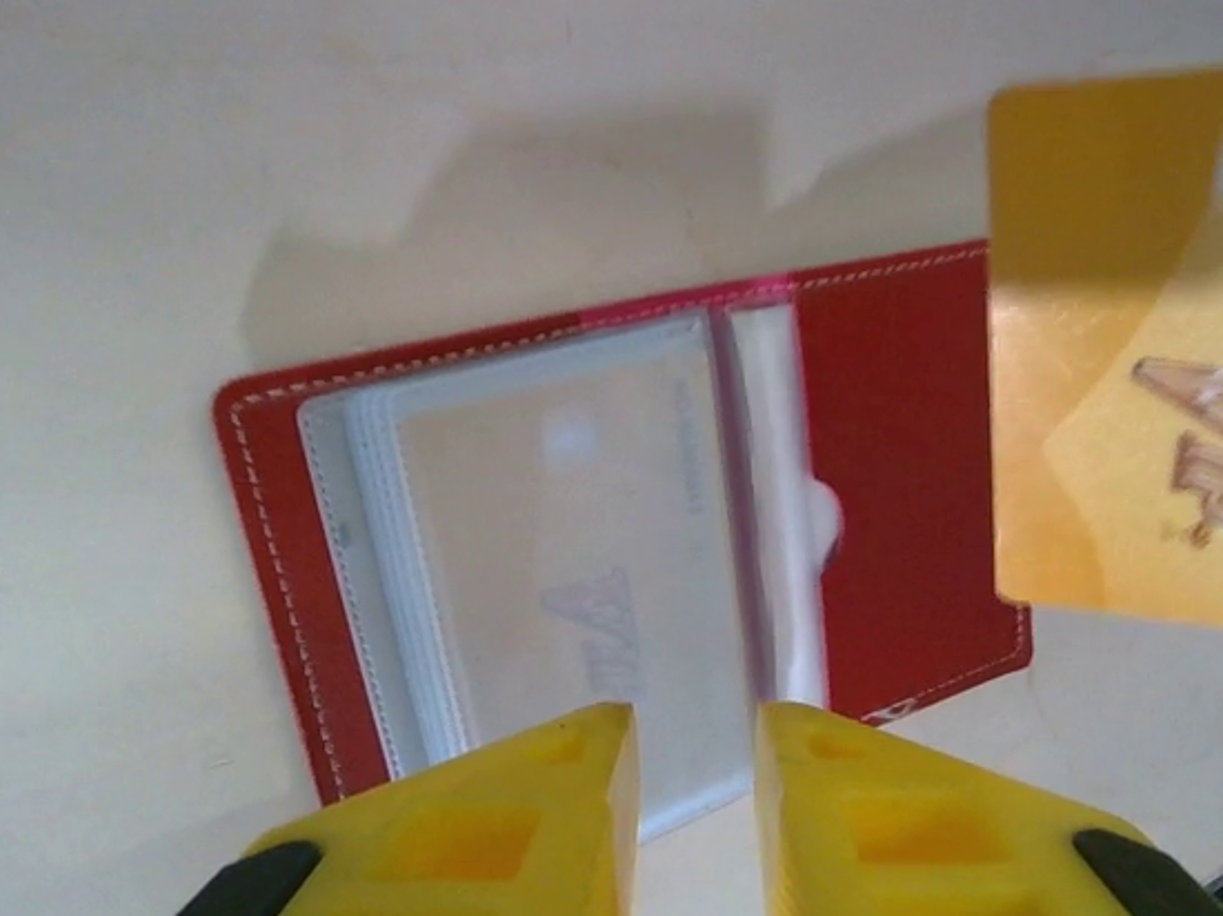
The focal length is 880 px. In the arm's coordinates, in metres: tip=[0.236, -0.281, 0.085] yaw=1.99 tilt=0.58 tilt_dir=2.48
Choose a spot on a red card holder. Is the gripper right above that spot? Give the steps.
Red card holder: at (919, 628)
Where the gripper would land: (518, 578)
Gap right in the picture ~ 0.092 m
Gap up in the picture ~ -0.030 m
Picture right, in the arm's axes = (cos(yaw), sin(yaw)) = (cos(1.99), sin(1.99)) = (-0.407, 0.913)
Picture up, in the arm's axes = (-sin(yaw), cos(yaw)) = (-0.913, -0.407)
Move = gap right * picture right + gap up * picture up = 0.092 * (-0.407, 0.913) + (-0.030) * (-0.913, -0.407) = (-0.010, 0.096) m
New position = tip + move = (0.236, -0.281) + (-0.010, 0.096) = (0.226, -0.185) m
Distance to move = sqrt((-0.010)**2 + 0.096**2) = 0.097 m
Lined up (within 0.02 m)? 0.097 >= 0.02, so no
